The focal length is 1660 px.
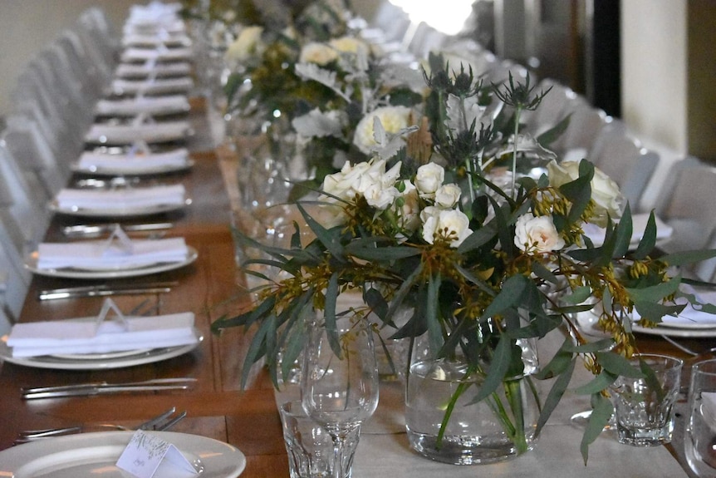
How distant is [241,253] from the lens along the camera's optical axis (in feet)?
10.7

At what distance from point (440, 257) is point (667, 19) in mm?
7892

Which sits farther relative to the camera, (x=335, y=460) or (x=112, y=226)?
(x=112, y=226)

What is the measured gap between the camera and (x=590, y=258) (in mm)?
1924

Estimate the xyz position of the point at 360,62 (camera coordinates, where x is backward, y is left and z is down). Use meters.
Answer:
(-3.44, 0.00, -0.37)

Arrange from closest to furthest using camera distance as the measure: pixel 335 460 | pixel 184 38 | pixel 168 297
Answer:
pixel 335 460 → pixel 168 297 → pixel 184 38

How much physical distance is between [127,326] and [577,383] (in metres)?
0.82

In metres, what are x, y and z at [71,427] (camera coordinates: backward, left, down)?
(-2.39, 0.41, 0.27)

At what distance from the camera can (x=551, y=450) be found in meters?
2.20

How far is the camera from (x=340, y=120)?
3.40m

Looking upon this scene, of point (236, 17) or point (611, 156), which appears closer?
point (611, 156)

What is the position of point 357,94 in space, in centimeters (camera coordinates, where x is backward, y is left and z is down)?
(-358, 0, -31)

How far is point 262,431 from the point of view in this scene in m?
2.37

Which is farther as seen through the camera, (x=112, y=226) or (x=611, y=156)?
(x=611, y=156)

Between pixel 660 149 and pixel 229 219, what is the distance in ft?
19.5

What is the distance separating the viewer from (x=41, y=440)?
2.24 meters

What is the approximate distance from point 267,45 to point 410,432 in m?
3.37

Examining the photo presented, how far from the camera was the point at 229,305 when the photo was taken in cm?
323

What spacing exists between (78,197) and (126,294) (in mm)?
1143

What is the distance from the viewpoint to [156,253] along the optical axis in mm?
3688

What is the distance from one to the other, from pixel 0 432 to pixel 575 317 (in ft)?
3.19

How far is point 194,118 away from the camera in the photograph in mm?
7104

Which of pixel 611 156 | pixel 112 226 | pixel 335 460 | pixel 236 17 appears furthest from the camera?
pixel 236 17
